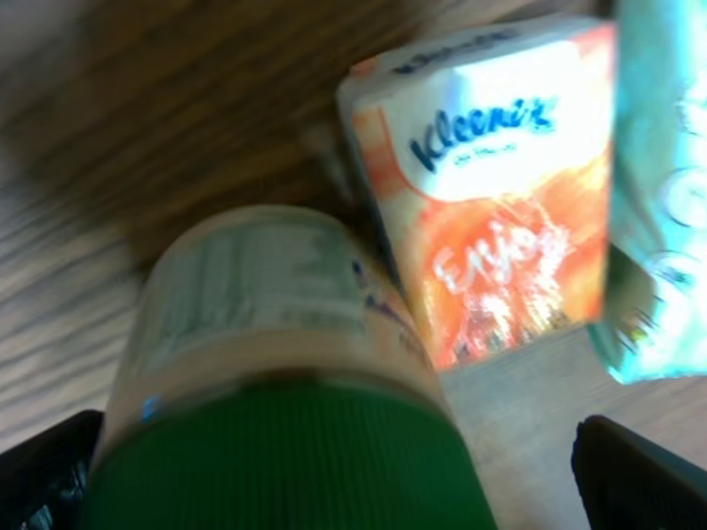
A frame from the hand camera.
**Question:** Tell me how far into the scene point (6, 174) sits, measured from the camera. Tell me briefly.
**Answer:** Around 0.104 m.

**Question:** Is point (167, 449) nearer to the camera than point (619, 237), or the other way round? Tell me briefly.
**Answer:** Should be point (167, 449).

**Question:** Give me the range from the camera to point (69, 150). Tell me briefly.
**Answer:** Depth: 0.104 m.

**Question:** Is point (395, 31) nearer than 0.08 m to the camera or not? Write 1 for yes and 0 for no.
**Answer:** 0

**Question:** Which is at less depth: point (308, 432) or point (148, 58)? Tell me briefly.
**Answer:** I'd say point (308, 432).

